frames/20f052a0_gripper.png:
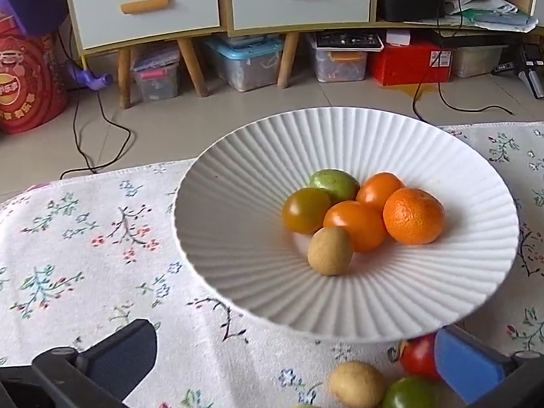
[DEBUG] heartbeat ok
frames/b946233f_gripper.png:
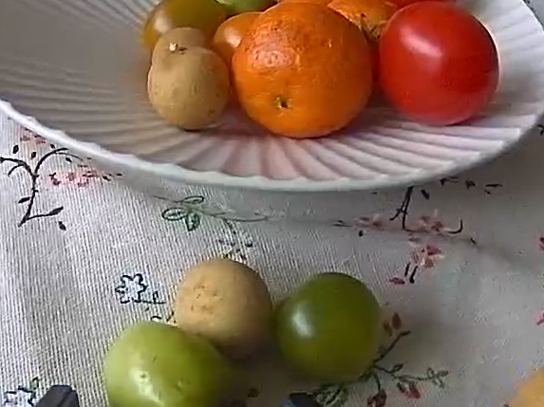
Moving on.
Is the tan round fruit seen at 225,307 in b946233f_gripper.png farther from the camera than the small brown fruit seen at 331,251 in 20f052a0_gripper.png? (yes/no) no
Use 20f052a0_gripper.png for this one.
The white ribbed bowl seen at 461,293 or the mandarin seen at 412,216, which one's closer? the white ribbed bowl
